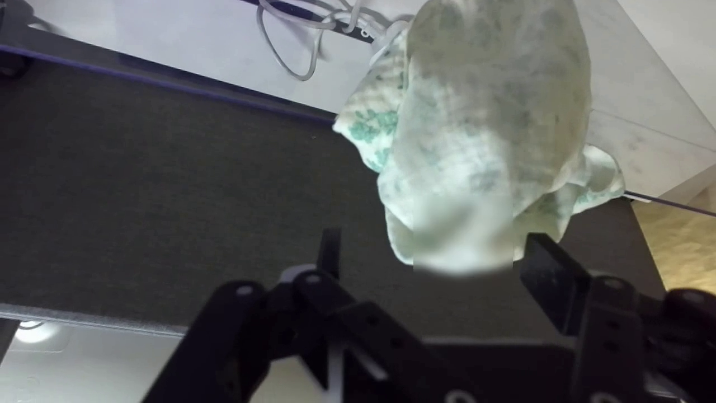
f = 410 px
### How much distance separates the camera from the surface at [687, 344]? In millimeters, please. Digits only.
112

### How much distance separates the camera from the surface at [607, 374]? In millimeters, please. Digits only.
76

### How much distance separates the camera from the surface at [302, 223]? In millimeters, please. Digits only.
633

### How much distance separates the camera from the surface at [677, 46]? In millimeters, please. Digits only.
612

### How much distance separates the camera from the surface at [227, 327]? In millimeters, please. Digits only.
96

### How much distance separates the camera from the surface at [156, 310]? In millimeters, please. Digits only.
501

